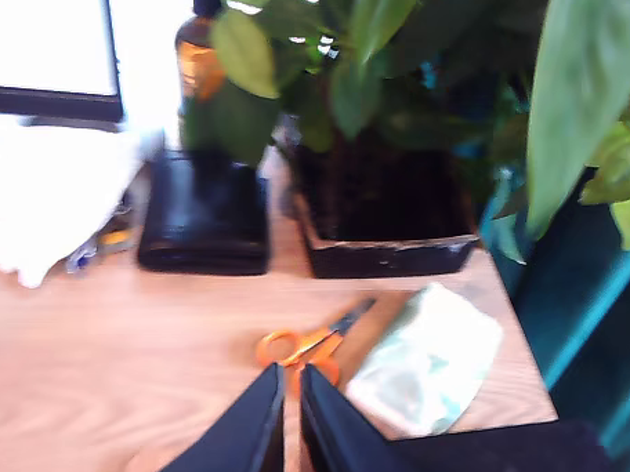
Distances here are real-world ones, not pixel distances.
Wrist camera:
point (245, 423) → point (98, 28) length: 30.7 centimeters.
point (98, 28) distance to camera: 34.7 centimeters.
point (245, 423) z-depth: 10.0 centimeters.
